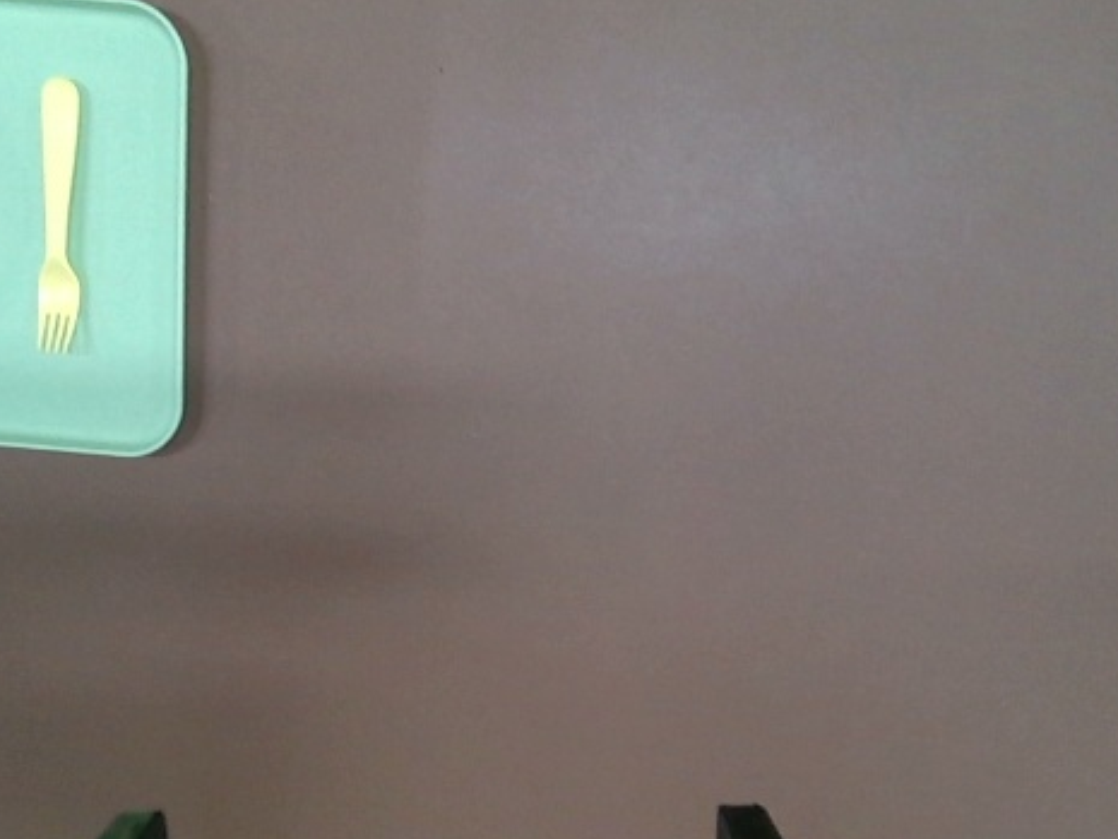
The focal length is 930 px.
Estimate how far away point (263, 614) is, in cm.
61.1
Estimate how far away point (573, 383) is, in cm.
57.5
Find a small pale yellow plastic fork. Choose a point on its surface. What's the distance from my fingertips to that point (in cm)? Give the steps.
Where the fingertips would meet: pixel (444, 821), depth ~ 16.4 cm
Small pale yellow plastic fork: pixel (58, 94), depth ~ 53.7 cm
Forward = object depth - fingertip depth = 53.7 - 16.4 = 37.3 cm
Right of the fingertips ~ -25.0 cm
Down from the fingertips ~ -28.5 cm
Straight-line distance = sqrt(forward**2 + right**2 + down**2) = sqrt(37.3**2 + (-25.0)**2 + (-28.5)**2) = 53.2 cm
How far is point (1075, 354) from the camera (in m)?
0.566
